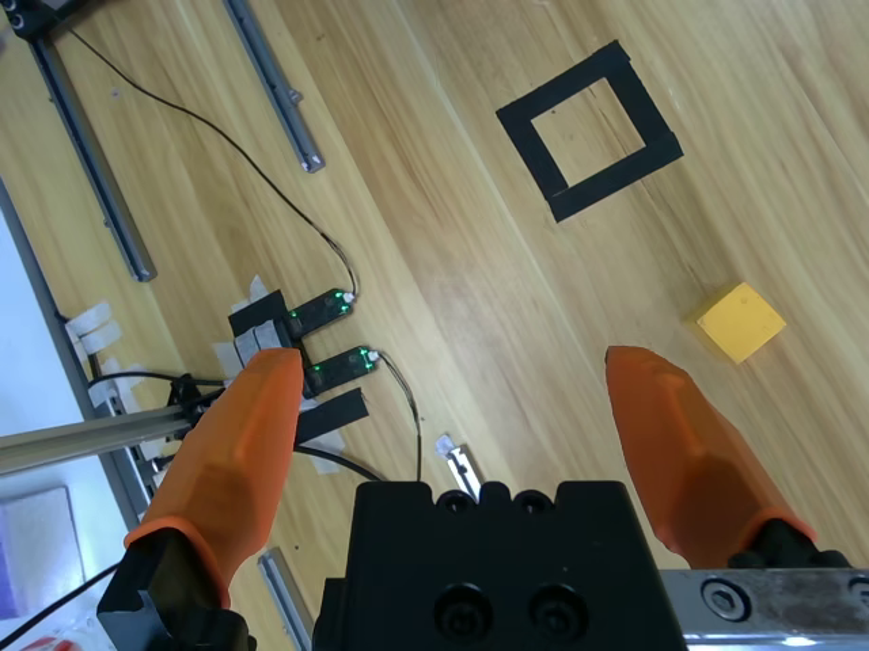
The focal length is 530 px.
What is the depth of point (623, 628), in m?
0.061
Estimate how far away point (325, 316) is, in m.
0.434
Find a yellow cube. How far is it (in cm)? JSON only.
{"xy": [740, 322], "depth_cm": 34.3}
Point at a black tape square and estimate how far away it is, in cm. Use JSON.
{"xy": [607, 64], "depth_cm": 39.8}
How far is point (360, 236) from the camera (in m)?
0.441
